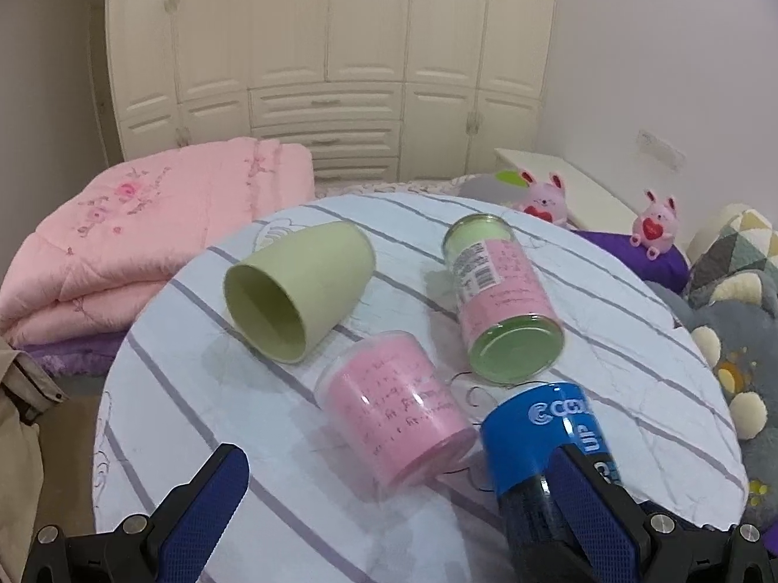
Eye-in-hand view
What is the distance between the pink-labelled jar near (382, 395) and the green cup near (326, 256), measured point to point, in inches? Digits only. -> 4.4
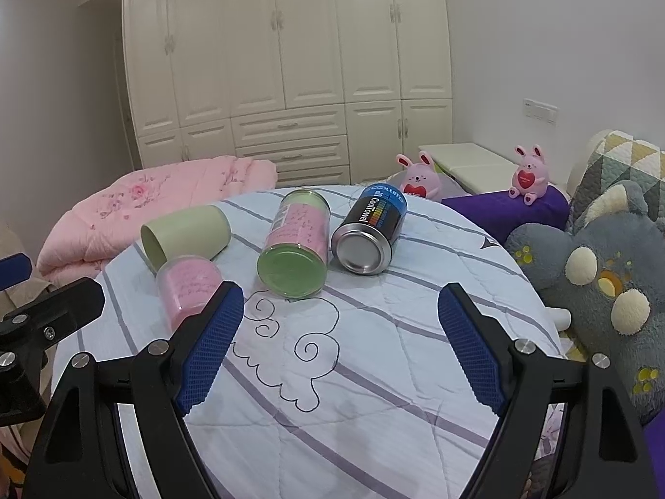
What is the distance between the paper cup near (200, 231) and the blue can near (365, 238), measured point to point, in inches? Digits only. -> 7.6
